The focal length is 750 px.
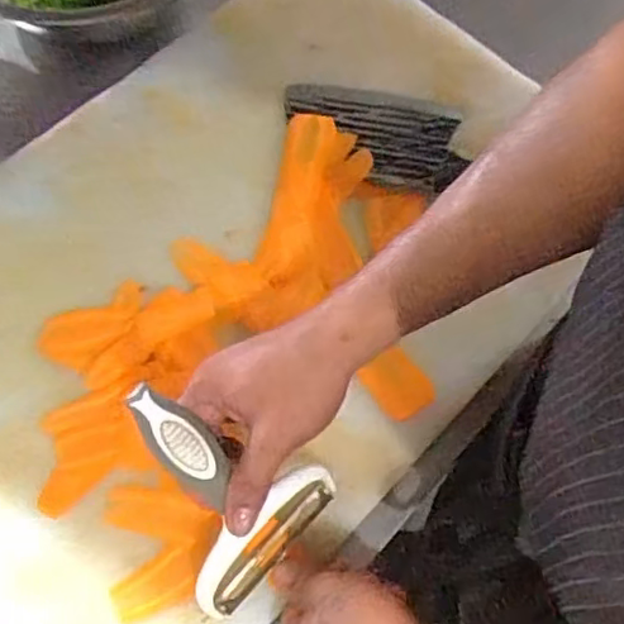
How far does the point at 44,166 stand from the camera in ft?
2.02

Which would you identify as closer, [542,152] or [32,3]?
[542,152]

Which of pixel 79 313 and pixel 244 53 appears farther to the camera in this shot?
pixel 244 53

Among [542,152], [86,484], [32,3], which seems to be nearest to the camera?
[542,152]

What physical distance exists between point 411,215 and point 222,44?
245 mm

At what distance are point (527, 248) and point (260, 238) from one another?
0.25 m

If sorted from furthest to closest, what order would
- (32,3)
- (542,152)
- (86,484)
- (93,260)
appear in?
1. (32,3)
2. (93,260)
3. (86,484)
4. (542,152)

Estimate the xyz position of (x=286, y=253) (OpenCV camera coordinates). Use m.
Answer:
(-0.020, -0.046, 0.591)

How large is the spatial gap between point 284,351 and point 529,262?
0.15 metres

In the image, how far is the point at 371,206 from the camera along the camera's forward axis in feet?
2.00

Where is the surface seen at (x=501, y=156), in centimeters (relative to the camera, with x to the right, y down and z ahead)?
(10.7, -8.8, 41.7)

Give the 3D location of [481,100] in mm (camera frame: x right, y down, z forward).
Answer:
(148, -184, 644)

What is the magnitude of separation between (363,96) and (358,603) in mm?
430

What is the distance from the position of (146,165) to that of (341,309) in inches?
11.02

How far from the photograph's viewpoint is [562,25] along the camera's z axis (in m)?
1.60

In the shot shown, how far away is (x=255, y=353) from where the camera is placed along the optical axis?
45.3cm

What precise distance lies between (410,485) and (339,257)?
0.18 m

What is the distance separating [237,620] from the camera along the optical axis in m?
0.49

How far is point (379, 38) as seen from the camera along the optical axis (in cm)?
72.3

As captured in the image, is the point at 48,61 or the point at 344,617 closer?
the point at 344,617

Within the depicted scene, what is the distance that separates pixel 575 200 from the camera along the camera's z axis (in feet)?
1.33

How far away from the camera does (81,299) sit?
58.7cm

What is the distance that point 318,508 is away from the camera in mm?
510
